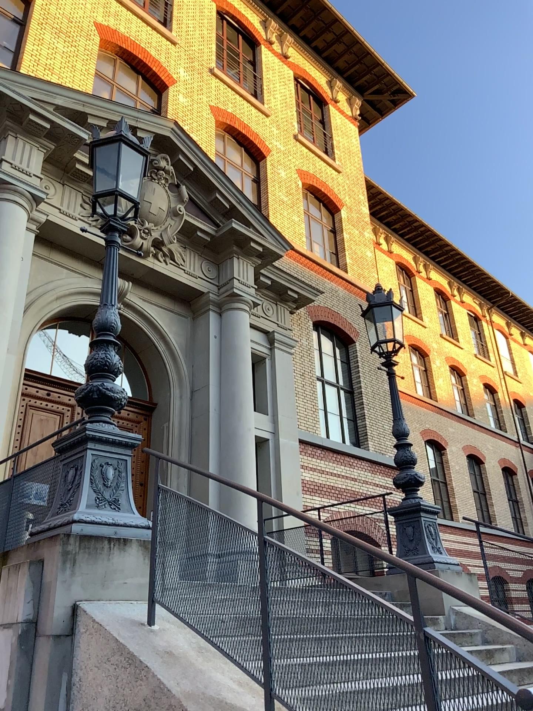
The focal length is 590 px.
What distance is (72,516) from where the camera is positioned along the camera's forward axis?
12.5 feet

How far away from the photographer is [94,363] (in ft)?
15.3

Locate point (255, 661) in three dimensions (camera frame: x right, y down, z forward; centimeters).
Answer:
(-5, 144, 272)

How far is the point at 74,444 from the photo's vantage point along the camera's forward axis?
14.5 feet

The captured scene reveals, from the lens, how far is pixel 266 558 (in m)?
2.82

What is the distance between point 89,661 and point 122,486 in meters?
1.20

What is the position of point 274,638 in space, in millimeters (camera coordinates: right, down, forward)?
(43, 1308, 2656)

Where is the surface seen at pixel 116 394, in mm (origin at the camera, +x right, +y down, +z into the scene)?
(-1136, 353, 4508)

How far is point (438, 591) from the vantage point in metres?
1.93

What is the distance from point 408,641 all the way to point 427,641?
0.12 meters

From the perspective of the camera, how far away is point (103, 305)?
477 cm

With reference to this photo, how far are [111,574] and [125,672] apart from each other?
785mm

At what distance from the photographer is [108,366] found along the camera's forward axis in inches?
181

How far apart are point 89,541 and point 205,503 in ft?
2.93

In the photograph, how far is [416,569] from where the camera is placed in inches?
79.2

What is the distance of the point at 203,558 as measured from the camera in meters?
3.22
